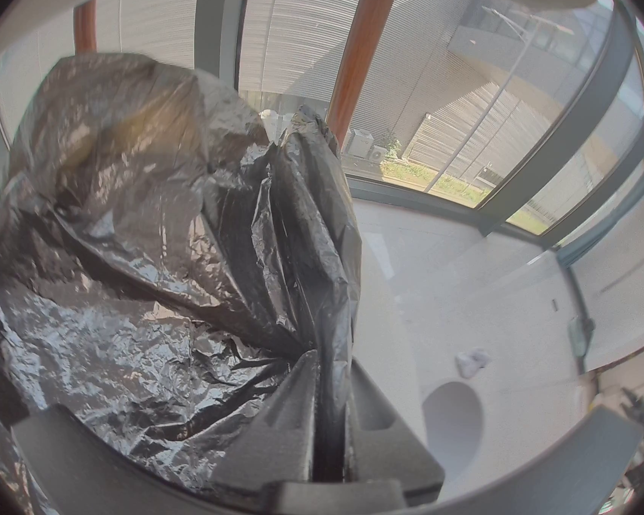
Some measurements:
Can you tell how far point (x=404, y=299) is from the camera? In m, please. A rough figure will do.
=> Looks like 0.61 metres.
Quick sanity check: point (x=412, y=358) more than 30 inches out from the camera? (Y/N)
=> N
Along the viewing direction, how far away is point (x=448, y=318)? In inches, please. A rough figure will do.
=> It's about 25 inches away.
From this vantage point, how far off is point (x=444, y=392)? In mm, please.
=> Roughly 492 millimetres.
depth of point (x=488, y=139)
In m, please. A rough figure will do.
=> It's about 0.58 metres away.
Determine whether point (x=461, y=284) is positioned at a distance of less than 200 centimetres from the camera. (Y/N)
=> Y
